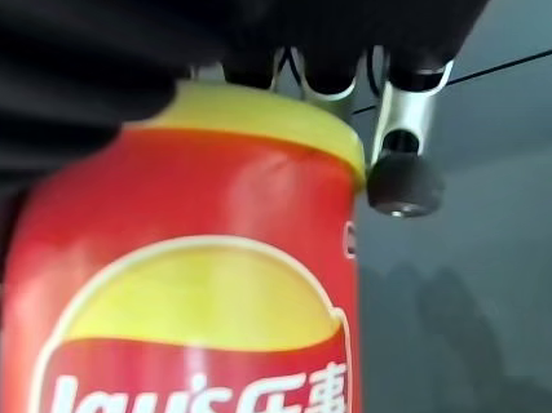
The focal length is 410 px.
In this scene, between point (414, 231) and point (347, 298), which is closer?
point (347, 298)

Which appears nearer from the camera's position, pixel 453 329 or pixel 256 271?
pixel 256 271

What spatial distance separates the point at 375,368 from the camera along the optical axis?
0.21 m

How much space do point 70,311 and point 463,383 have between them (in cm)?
20.1

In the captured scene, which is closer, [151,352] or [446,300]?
[151,352]

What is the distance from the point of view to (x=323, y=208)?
71 mm

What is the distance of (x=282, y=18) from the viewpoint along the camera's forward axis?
0.06 metres

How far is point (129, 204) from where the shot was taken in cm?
6.2

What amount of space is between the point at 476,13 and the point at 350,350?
0.198 ft

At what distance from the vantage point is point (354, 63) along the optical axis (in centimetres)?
12.2

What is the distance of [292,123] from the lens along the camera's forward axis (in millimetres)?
69

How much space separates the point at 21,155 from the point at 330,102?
0.09 m

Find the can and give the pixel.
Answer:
[193, 347]

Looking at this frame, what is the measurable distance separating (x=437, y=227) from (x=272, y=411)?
0.15 meters

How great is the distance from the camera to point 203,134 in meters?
0.06

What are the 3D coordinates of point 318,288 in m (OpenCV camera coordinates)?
(0.007, 0.014, 0.068)

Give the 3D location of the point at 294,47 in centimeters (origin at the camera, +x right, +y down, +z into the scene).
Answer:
(0.3, -2.6, 7.1)

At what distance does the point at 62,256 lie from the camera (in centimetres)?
6.2
